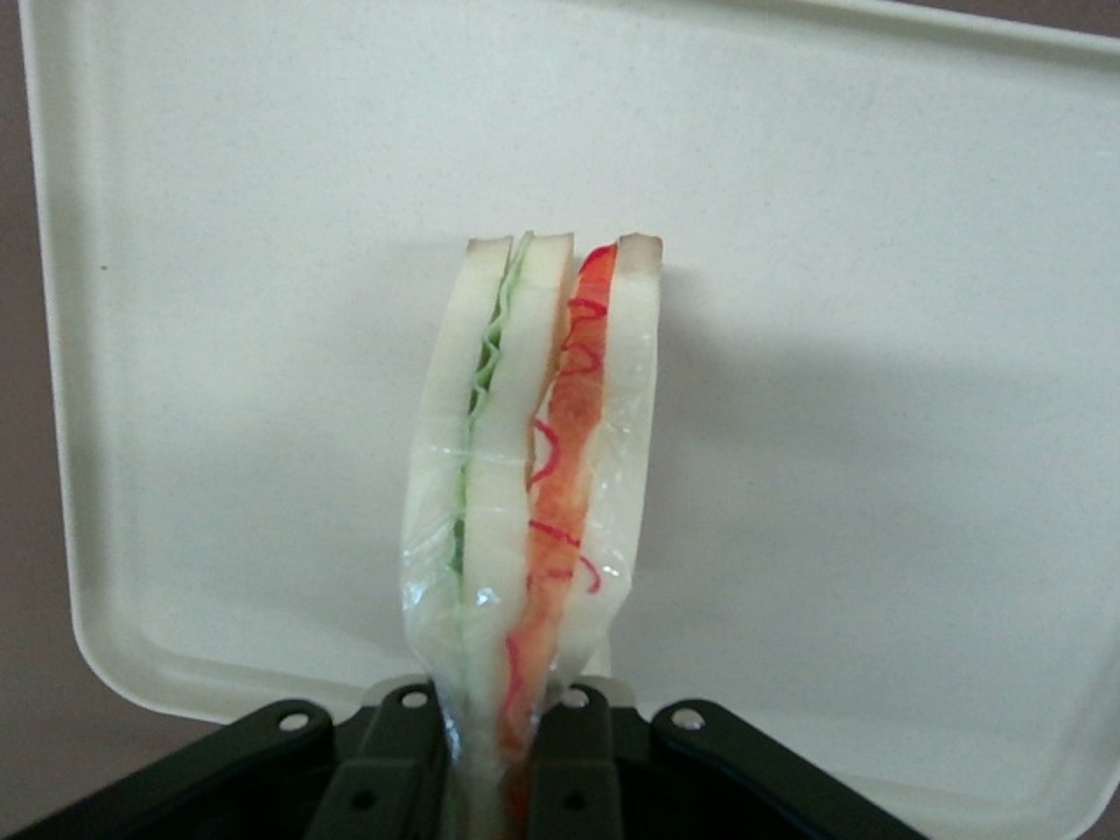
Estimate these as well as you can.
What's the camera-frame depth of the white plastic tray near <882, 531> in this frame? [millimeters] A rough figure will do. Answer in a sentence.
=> The white plastic tray near <882, 531> appears at a camera distance of 229 millimetres.
